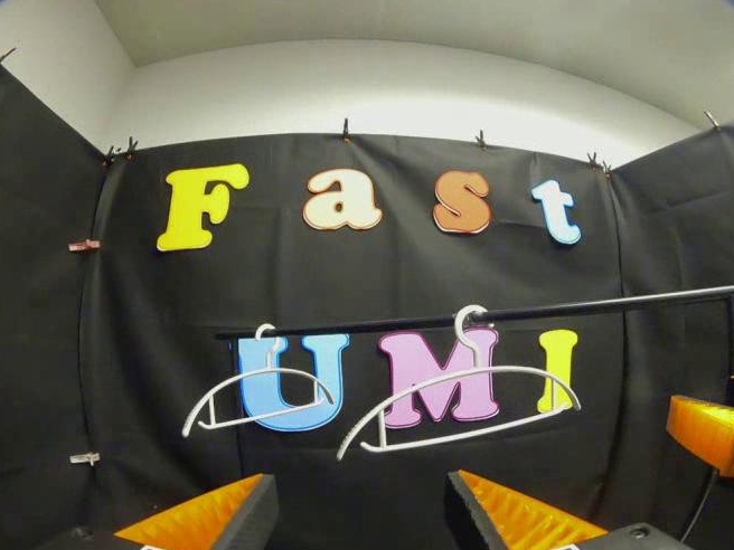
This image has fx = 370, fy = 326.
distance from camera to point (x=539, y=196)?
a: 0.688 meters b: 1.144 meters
b: 1.144 meters

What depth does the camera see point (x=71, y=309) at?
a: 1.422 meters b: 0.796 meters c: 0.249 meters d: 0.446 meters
b: 0.796 meters

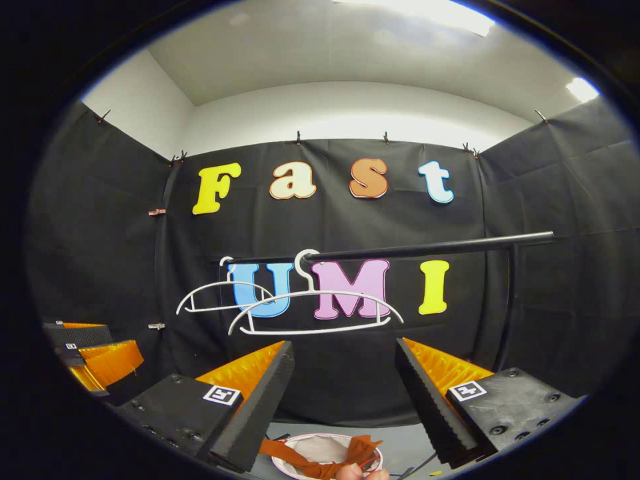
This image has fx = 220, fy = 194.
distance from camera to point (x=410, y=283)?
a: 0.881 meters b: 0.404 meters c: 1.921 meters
a: 0.881 meters

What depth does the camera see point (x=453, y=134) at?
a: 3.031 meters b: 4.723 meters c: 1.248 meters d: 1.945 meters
c: 1.248 meters

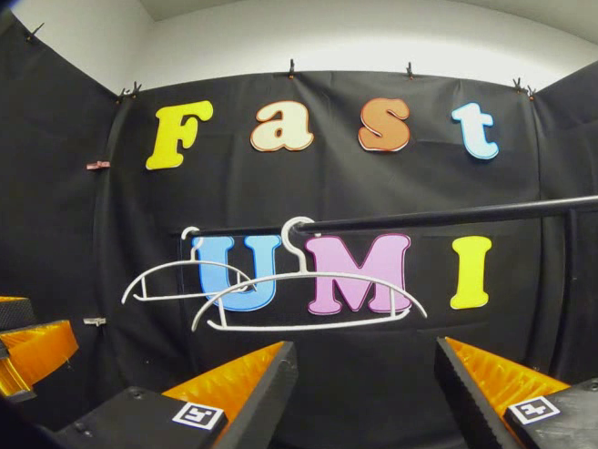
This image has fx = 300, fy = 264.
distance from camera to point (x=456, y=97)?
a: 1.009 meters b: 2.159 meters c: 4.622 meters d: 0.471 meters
a: 1.009 meters

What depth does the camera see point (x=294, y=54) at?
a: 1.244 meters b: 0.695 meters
a: 1.244 meters

